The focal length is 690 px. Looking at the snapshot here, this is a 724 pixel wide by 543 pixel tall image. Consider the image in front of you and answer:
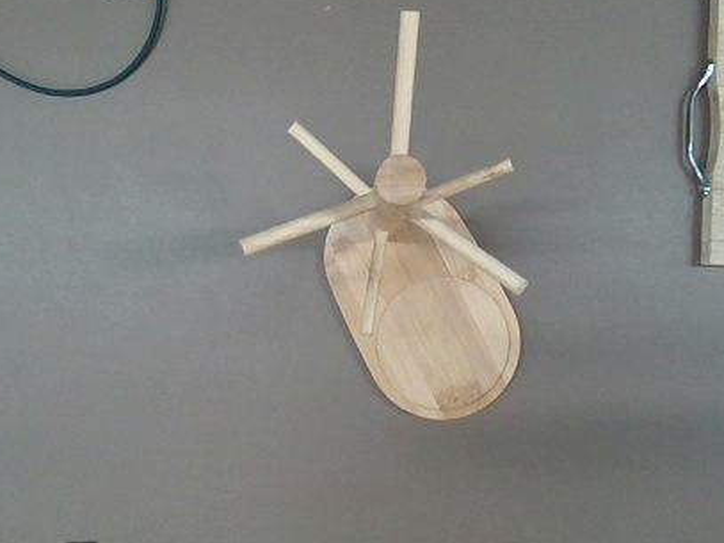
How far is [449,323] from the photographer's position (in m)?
0.613

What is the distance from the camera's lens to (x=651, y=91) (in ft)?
2.066

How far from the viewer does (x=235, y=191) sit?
622 mm

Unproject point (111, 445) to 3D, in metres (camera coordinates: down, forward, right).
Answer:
(0.160, 0.615, -0.230)

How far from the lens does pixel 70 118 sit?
24.44 inches

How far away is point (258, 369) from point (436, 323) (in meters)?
0.165

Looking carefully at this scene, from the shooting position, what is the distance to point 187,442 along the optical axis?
2.022 ft

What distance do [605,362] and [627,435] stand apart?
0.231 feet

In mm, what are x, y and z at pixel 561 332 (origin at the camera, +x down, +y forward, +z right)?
(55, 624, 180)

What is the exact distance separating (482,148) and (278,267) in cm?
21.1

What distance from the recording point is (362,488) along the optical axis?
2.029 ft

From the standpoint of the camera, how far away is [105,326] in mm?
617

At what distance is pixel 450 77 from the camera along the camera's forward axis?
627 millimetres

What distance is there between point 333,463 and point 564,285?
264mm

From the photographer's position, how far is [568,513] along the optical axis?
621 millimetres

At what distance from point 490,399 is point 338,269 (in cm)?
17.8

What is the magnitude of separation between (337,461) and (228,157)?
0.291 meters

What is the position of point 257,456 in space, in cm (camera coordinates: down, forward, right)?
(16.9, 61.7, -9.6)
